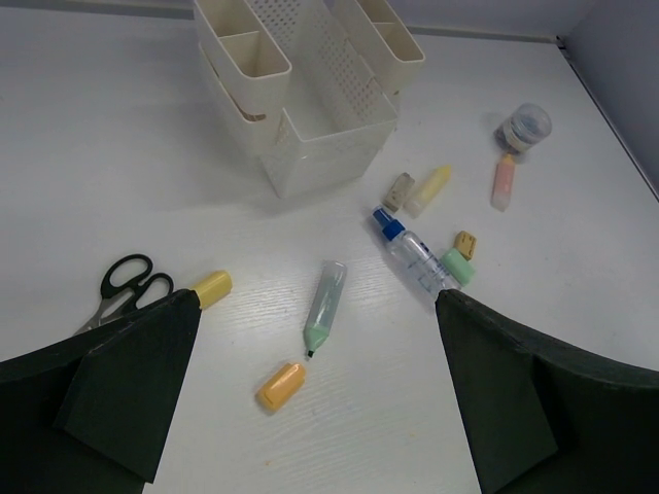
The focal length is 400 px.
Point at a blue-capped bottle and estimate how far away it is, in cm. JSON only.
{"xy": [436, 275], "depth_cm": 44.1}
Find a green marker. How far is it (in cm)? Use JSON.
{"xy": [333, 278], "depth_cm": 41.7}
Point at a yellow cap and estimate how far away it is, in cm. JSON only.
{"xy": [286, 381], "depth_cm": 35.4}
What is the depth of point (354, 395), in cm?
38.2
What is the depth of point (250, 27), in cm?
35.9
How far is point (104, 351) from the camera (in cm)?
9.1
